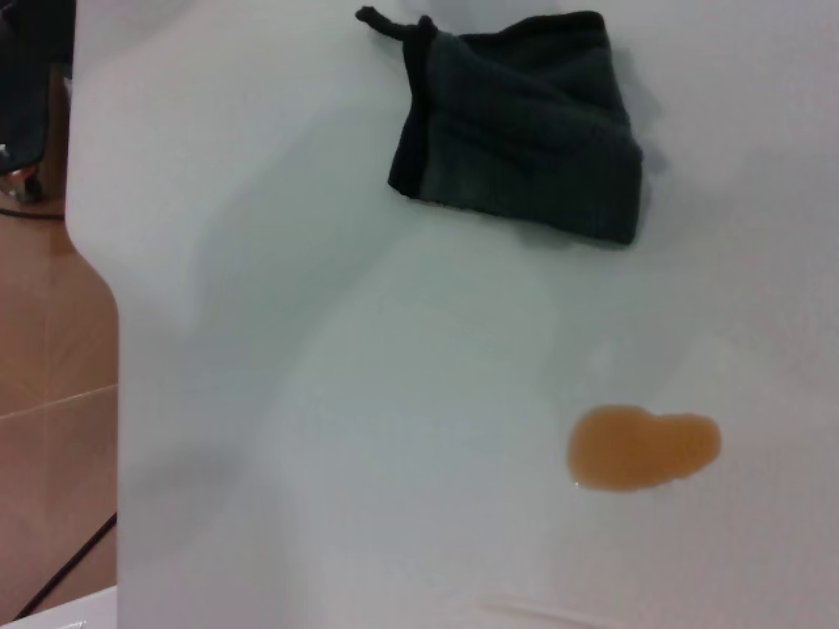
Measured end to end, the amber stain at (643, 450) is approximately 0.05m.
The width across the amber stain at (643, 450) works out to 0.03m.
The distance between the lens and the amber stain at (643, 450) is 0.28m.
